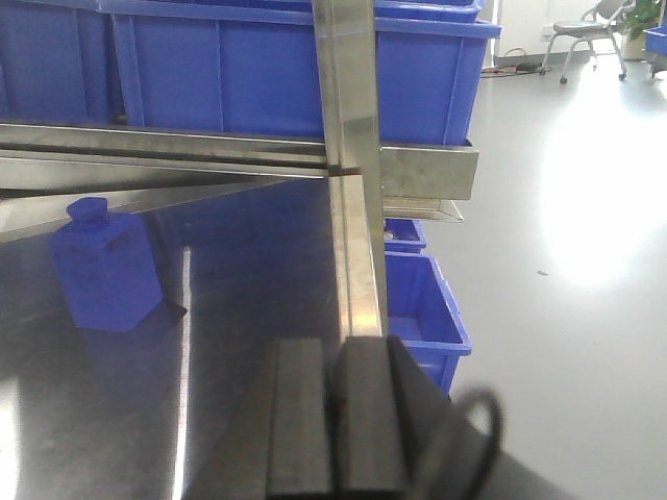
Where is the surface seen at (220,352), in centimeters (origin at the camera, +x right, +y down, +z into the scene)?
(-7.0, 7.6, 32.8)

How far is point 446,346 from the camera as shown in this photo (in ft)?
3.45

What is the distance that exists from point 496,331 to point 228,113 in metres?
1.19

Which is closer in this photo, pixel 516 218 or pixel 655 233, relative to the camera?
pixel 655 233

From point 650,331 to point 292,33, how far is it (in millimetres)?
1507

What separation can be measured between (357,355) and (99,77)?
694mm

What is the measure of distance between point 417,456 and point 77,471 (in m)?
0.23

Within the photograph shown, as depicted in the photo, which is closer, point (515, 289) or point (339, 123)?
point (339, 123)

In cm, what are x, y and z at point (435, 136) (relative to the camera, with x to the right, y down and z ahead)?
(14.3, -13.4, 70.4)

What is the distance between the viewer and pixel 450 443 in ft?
0.26

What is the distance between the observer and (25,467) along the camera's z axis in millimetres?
254

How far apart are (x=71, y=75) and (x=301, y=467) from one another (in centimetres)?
72.5

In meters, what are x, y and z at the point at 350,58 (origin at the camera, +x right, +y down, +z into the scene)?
(0.022, -0.197, 0.574)

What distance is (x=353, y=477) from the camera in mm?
76

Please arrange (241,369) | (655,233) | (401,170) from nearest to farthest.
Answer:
(241,369) < (401,170) < (655,233)

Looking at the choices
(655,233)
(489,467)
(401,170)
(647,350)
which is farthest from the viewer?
(655,233)

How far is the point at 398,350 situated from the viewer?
0.358 feet

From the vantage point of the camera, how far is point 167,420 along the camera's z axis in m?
0.28

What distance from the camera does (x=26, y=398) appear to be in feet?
0.98

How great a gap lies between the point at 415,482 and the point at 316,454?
0.01 m

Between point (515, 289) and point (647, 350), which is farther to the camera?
point (515, 289)

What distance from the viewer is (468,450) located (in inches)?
2.99

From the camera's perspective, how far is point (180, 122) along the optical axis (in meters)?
0.67
